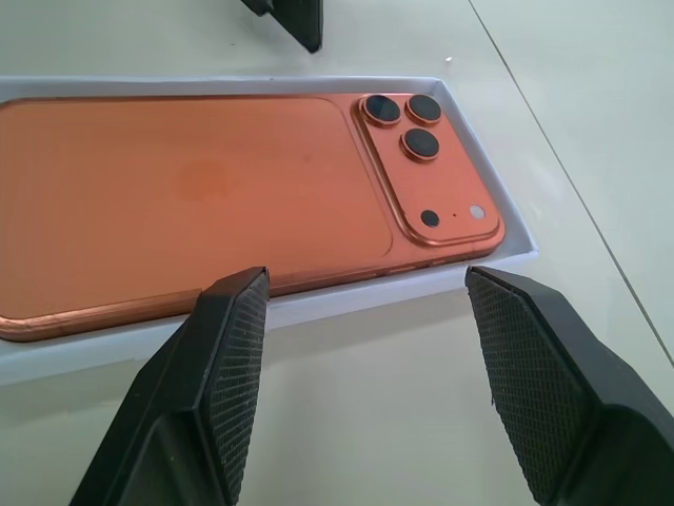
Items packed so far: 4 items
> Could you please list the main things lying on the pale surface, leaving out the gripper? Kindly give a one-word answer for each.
Phone, tray
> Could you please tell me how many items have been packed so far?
4 items so far
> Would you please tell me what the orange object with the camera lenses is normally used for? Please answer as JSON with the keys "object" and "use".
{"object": "phone", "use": "making calls, sending messages and taking photos"}
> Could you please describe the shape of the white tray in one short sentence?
The white tray looks rectangular with a raised rim.
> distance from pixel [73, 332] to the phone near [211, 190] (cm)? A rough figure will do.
About 6 centimeters
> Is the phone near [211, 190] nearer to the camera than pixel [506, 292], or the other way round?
Pixel [506, 292]
